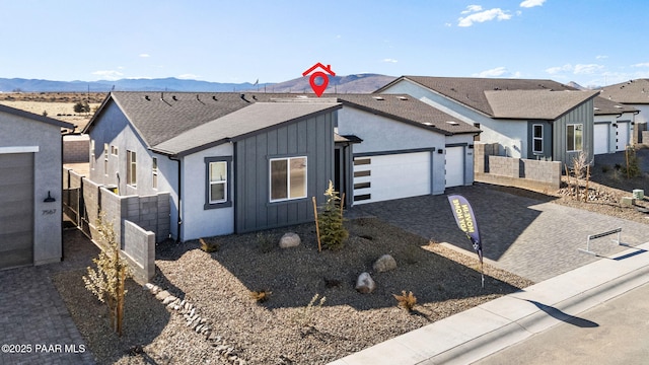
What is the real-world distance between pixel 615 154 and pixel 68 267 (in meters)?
33.8

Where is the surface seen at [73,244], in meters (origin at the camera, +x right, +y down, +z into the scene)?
(-8.01, 1.99, 15.42)

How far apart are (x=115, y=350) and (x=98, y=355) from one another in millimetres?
281

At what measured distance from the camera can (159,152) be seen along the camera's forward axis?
1508cm

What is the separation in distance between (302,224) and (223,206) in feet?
9.18

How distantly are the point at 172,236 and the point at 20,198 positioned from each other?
4.18 meters

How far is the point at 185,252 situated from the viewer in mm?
13539

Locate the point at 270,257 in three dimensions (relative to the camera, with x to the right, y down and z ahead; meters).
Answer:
(-1.45, 1.99, 12.92)

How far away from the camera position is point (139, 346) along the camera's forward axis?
902 centimetres

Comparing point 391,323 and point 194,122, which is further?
point 194,122

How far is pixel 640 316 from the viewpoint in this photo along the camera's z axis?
1052 centimetres

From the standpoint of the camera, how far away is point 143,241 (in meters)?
11.9

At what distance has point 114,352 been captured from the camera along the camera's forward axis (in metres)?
8.91

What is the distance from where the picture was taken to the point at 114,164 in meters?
20.6

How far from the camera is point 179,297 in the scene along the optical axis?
1089 cm

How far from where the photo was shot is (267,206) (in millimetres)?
15461

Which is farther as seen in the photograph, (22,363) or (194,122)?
(194,122)

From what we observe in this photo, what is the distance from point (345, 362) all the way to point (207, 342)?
2.64 meters

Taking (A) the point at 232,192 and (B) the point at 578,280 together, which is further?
(A) the point at 232,192

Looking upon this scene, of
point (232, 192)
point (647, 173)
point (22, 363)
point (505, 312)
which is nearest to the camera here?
point (22, 363)

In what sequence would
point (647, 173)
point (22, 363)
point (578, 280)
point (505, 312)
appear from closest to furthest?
point (22, 363)
point (505, 312)
point (578, 280)
point (647, 173)

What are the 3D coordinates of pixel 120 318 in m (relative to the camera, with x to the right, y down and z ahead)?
(-3.99, 2.66, 9.43)

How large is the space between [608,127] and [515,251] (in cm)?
2402
